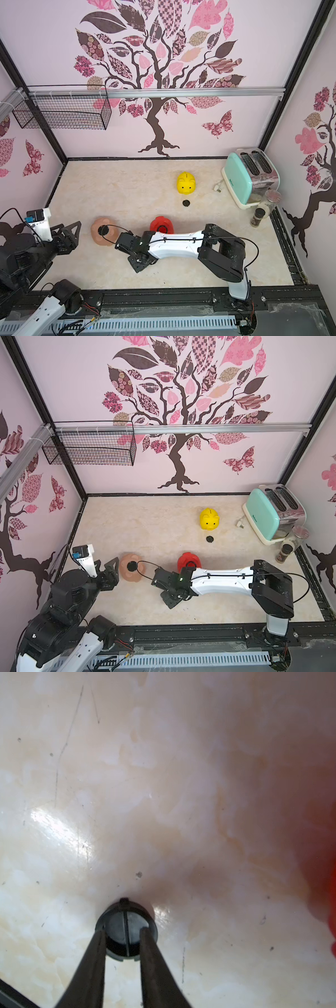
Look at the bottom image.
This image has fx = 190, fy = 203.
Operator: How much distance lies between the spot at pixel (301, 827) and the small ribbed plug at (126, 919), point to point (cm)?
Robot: approximately 10.2 cm
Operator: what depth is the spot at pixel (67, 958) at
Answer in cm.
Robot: approximately 11.2 cm
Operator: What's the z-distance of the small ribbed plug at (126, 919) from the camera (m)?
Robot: approximately 0.106 m
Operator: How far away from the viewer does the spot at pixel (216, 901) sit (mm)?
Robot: approximately 118 mm
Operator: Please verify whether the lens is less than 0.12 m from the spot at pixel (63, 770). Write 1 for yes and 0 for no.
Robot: 1
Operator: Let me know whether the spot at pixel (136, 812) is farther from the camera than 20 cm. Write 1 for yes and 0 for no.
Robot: 0
